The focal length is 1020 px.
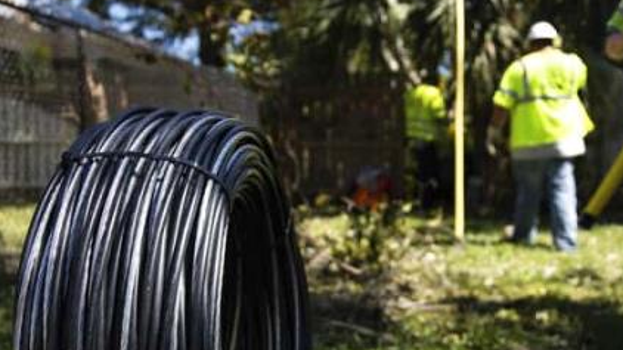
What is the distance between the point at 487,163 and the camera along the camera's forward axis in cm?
1234

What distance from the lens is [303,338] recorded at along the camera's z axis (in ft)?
9.20

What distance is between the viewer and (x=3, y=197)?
31.3 ft

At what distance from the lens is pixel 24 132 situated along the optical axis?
30.4 ft

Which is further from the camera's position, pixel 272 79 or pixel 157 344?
pixel 272 79

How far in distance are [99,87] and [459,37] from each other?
4.45 m

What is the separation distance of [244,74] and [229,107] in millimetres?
4028

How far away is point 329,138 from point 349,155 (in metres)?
0.37

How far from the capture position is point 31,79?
1041 cm

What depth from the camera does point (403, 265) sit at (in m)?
6.53

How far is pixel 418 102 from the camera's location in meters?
11.8

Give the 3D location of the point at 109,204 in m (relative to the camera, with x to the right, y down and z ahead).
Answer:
(-0.39, 0.06, 1.97)

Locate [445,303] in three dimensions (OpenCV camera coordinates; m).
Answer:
(0.71, 0.68, 5.36)

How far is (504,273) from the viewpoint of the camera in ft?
21.3

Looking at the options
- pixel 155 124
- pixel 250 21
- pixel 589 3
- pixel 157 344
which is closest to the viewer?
pixel 157 344

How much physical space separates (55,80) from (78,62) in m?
2.16

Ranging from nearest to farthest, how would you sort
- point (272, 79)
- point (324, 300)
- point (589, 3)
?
point (324, 300) → point (589, 3) → point (272, 79)

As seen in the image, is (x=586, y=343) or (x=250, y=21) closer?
(x=586, y=343)

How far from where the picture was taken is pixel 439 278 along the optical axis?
6.17 metres

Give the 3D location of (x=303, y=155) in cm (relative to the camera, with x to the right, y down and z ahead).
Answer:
(-11, -26, 1423)

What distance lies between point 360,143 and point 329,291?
27.8 feet

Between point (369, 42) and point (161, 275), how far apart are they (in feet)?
35.6

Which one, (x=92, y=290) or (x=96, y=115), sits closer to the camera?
(x=92, y=290)
